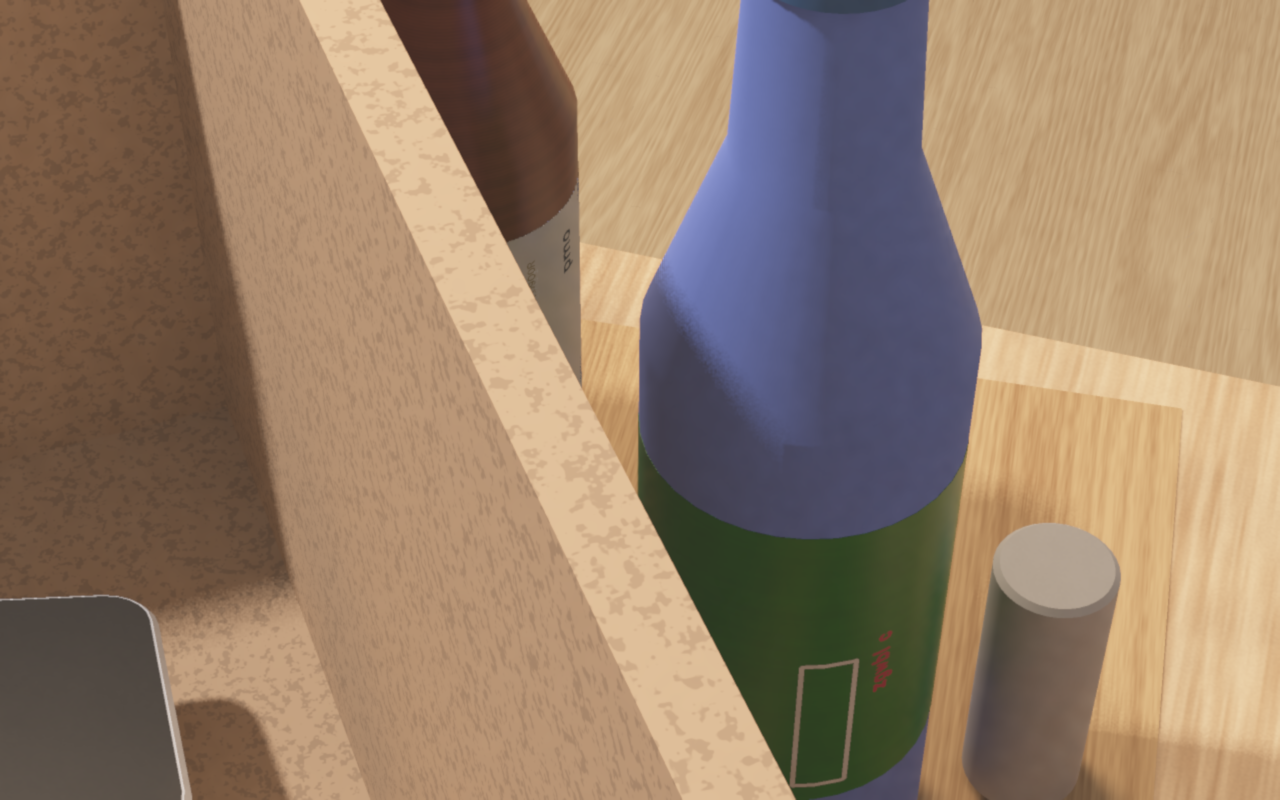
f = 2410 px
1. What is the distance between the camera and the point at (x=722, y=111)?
180.0 cm from the camera.
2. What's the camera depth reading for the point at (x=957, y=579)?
It's 56.4 cm away.
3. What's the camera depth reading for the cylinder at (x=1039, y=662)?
I'd estimate 48.1 cm.
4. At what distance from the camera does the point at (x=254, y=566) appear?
The depth is 56.1 cm.
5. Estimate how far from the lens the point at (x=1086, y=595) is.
It's roughly 47.4 cm from the lens.
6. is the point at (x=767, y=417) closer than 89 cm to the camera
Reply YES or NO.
YES
